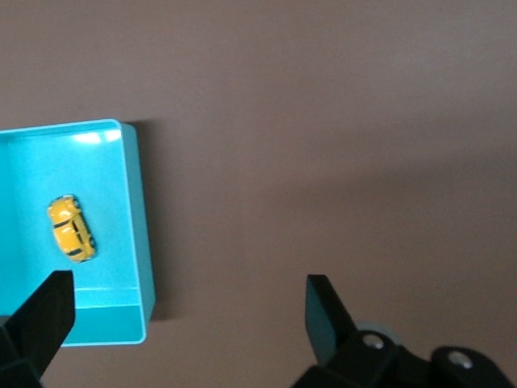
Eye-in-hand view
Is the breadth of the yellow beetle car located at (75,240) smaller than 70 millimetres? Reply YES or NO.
YES

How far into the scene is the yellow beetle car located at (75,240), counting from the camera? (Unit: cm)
The yellow beetle car located at (75,240) sits about 63 centimetres away.

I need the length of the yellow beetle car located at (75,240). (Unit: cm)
Looks like 11 centimetres.

